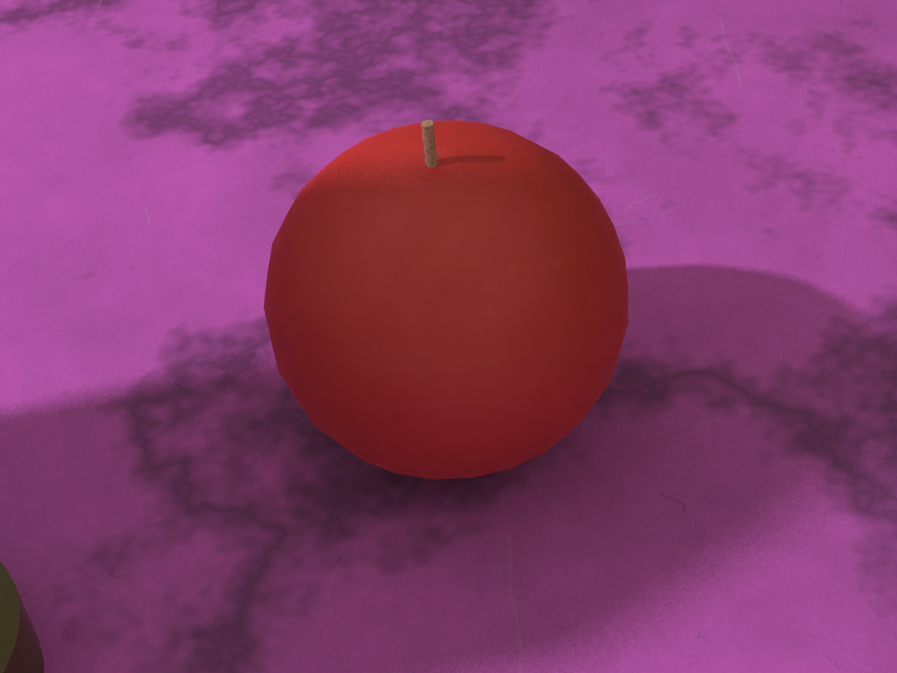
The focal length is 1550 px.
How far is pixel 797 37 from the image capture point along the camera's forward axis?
1.585ft

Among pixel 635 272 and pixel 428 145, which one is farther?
pixel 635 272

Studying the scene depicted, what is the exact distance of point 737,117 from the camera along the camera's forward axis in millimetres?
454

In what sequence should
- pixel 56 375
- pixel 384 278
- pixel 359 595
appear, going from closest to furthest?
pixel 384 278, pixel 359 595, pixel 56 375

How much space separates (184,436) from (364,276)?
8.7 cm

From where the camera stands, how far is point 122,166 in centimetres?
46.2

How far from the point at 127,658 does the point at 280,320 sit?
7.9cm

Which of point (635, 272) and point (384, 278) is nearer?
point (384, 278)

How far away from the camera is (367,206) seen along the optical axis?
0.32 metres

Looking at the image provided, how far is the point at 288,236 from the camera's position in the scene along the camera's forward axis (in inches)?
12.97

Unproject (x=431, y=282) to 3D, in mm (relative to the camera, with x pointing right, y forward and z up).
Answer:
(-3, 308, 11)

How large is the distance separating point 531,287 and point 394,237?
0.03 meters

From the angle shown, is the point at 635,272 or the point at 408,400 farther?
the point at 635,272

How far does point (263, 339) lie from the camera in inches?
15.72

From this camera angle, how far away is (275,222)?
43.5 centimetres

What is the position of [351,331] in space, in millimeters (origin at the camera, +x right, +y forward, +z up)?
(-20, 313, 1)

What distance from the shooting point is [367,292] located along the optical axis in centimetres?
31.1

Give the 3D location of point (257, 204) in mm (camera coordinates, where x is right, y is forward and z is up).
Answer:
(-55, 442, 38)

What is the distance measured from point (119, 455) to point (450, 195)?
11.4cm

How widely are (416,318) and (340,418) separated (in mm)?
32

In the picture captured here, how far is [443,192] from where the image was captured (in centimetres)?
31.6

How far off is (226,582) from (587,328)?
0.321 feet

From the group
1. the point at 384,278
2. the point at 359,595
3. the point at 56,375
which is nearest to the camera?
the point at 384,278
